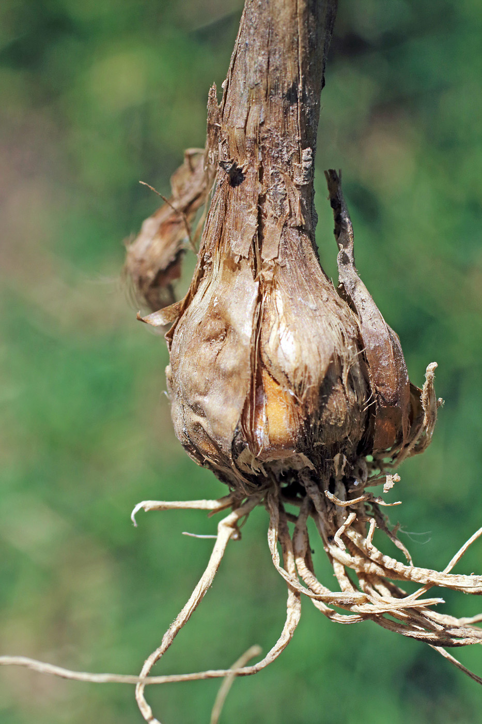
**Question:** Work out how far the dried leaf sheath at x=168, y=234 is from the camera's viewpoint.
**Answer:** Looks like 12.4 cm.

